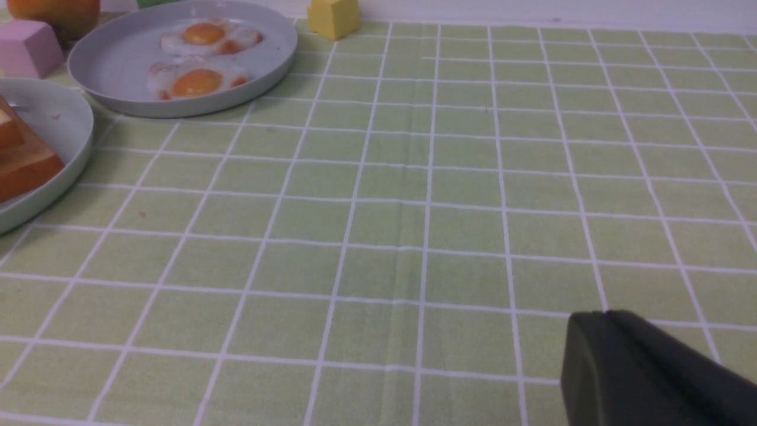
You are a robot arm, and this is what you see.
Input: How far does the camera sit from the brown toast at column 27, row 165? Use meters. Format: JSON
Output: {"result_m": 0.342}
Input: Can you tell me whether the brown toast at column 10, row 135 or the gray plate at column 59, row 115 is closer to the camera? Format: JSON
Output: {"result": "brown toast"}
